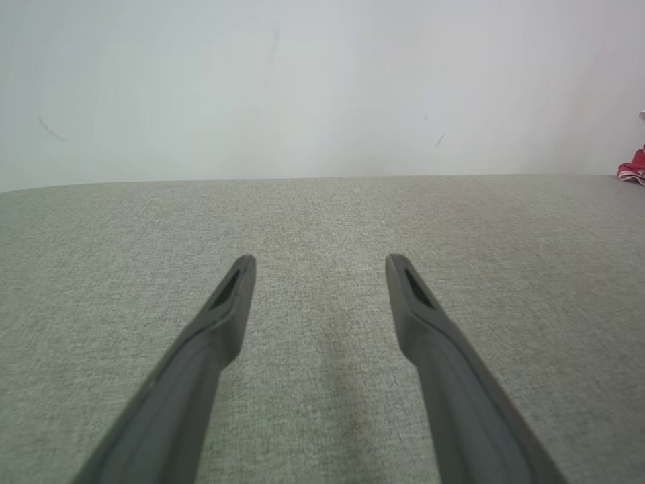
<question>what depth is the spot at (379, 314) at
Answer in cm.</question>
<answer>16.2</answer>
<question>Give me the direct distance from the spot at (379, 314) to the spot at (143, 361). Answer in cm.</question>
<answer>11.0</answer>
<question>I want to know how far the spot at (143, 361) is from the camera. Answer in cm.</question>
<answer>13.4</answer>
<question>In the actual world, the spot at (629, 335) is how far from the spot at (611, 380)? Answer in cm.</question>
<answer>3.9</answer>
